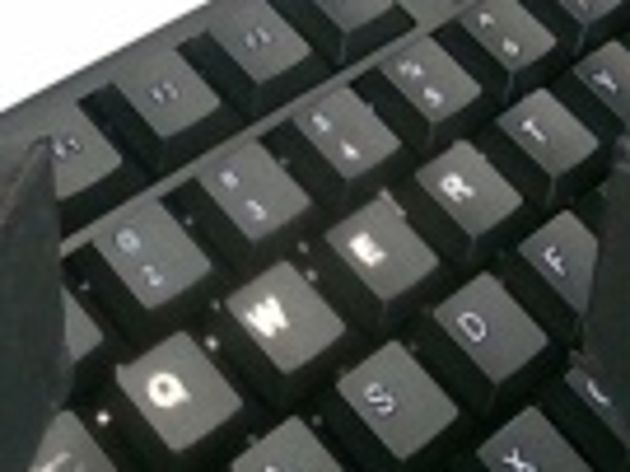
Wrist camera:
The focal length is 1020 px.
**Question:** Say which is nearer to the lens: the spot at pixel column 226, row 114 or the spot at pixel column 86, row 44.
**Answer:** the spot at pixel column 226, row 114

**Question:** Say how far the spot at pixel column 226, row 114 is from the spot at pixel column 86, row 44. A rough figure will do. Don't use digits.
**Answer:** four centimetres

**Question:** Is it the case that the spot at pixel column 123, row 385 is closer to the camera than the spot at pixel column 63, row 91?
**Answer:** yes

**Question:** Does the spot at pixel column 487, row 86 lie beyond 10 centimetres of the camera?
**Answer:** yes

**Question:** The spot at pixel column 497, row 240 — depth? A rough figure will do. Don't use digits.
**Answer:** sixteen centimetres

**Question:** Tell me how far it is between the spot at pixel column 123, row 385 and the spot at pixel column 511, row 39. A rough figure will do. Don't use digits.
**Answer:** nine centimetres

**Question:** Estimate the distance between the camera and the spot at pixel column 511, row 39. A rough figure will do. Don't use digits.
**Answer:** eighteen centimetres

